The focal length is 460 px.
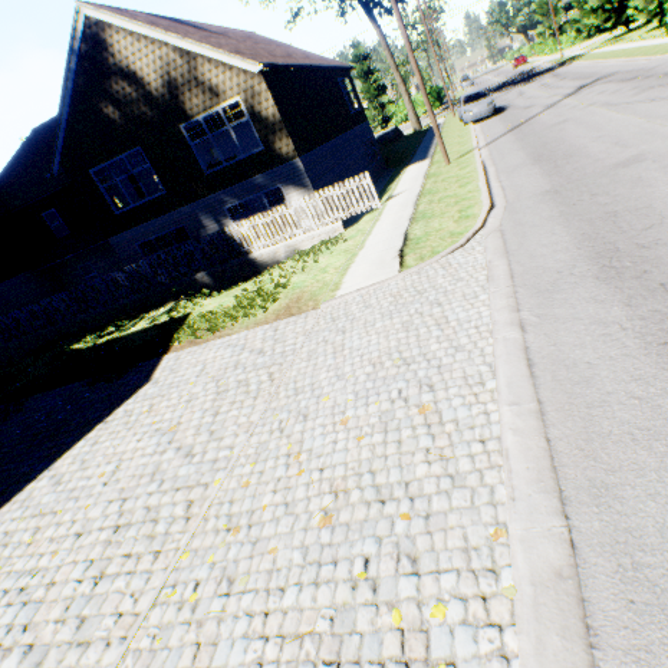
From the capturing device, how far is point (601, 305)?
203 inches

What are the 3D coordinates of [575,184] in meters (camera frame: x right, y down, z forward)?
(5.20, -3.22, 9.17)

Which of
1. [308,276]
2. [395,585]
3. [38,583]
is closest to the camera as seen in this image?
[395,585]

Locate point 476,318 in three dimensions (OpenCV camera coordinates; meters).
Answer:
(1.98, -0.24, 6.17)

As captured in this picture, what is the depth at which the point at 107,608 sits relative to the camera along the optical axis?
472cm

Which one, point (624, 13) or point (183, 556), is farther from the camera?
point (624, 13)

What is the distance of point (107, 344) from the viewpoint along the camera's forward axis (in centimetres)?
1443

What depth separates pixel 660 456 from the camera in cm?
331

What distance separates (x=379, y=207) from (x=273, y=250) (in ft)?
14.3

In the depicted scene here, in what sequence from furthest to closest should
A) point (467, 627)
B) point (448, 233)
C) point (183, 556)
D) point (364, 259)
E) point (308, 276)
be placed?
1. point (308, 276)
2. point (364, 259)
3. point (448, 233)
4. point (183, 556)
5. point (467, 627)

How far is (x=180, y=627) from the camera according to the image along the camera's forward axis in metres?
4.10

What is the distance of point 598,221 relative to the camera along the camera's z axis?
7115 millimetres

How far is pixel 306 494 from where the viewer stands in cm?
469

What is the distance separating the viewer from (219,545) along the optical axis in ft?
15.4

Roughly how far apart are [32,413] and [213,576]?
359 inches

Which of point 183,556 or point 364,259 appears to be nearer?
point 183,556

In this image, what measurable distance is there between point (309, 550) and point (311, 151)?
17.8 m

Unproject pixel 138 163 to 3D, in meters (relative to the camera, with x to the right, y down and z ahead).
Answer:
(-10.11, -9.10, 24.42)

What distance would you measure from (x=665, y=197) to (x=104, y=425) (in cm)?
1034

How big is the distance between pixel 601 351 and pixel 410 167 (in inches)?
693

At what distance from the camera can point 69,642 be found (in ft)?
15.0

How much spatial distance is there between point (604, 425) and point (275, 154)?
661 inches
